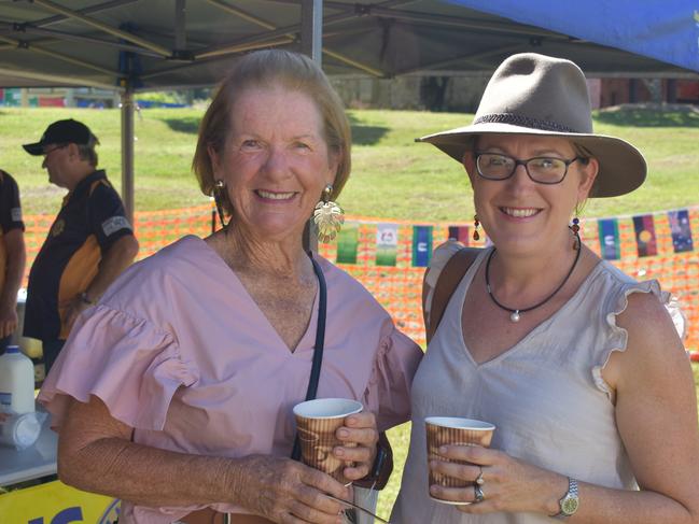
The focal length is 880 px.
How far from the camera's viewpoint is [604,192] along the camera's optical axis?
224 cm

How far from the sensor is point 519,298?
2.07m

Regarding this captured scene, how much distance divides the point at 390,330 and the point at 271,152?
0.58m

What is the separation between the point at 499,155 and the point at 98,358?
38.9 inches

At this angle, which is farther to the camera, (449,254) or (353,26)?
(353,26)

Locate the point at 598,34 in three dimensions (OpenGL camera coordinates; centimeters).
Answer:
(77, 70, -271)

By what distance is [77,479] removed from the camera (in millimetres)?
1809

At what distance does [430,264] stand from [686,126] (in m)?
26.2

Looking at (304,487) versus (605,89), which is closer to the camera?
(304,487)

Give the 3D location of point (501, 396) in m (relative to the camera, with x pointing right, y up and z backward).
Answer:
(0.34, -0.30, -1.95)

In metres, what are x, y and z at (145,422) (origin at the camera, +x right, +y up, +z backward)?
(-0.41, -0.33, -1.79)

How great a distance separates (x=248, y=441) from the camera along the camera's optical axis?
1.87m

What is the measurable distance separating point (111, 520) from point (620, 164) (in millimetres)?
2428

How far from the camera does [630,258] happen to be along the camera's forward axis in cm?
1062

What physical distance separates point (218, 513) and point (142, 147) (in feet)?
74.3

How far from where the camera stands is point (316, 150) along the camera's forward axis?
200cm

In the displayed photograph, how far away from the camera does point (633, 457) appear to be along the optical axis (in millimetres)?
1837

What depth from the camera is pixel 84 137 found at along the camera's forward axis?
5.80m

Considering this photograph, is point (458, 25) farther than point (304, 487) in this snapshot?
Yes

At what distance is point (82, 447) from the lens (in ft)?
5.89

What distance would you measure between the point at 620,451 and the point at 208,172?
3.71 feet

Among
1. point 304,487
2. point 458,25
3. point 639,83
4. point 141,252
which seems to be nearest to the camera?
point 304,487

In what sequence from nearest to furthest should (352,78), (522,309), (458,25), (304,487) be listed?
(304,487) → (522,309) → (458,25) → (352,78)
